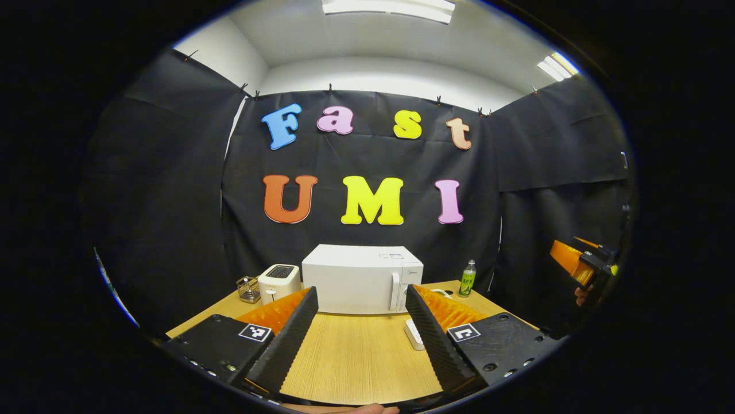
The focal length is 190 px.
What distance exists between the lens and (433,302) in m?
0.108

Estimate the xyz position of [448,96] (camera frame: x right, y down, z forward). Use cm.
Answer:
(68.0, -104.1, 110.9)

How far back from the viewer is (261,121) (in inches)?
36.16

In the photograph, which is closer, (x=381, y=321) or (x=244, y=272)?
(x=381, y=321)

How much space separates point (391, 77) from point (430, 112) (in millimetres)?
462

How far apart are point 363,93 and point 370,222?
0.973 metres

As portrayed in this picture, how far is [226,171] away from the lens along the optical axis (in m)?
0.830

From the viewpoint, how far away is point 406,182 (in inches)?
40.35

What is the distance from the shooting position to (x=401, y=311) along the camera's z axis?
54.4 cm

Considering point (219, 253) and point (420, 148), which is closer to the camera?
point (219, 253)

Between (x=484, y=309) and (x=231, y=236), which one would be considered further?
(x=231, y=236)

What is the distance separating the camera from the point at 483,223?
3.250 ft

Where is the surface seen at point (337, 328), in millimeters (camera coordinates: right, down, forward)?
(-85, 423, 462)

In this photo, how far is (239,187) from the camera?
2.829 ft

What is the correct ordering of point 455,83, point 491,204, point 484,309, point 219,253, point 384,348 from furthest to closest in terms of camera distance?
1. point 455,83
2. point 491,204
3. point 219,253
4. point 484,309
5. point 384,348

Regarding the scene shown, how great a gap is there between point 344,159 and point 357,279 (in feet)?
2.440

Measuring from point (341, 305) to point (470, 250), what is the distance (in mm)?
858

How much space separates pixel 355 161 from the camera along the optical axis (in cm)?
101.0

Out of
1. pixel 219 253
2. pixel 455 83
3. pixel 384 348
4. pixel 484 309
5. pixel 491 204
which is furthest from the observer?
pixel 455 83

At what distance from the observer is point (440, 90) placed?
3.626 feet

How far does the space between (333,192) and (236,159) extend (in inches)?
25.33

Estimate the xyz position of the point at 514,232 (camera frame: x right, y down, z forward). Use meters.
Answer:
(0.940, 0.165, 0.863)

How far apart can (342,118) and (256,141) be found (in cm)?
55.1
